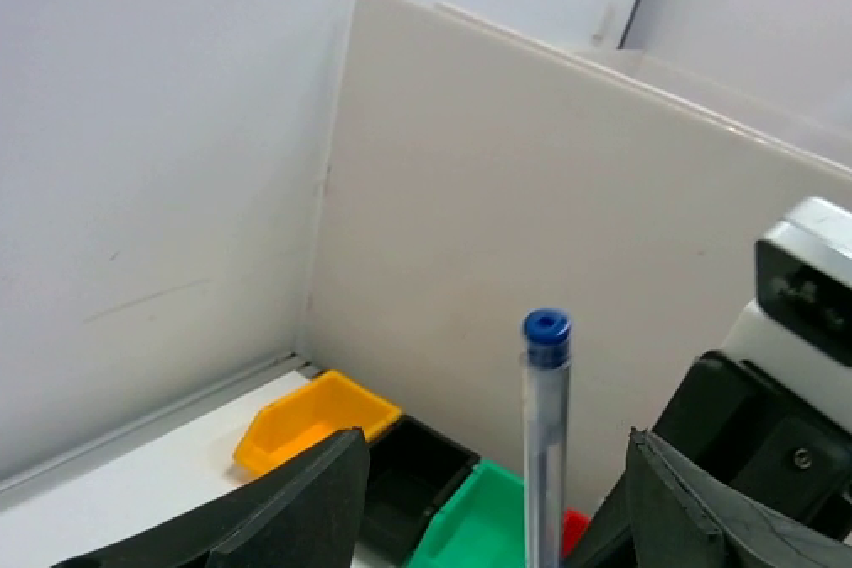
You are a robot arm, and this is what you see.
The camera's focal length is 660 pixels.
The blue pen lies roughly 2.0 cm from the fingertips.
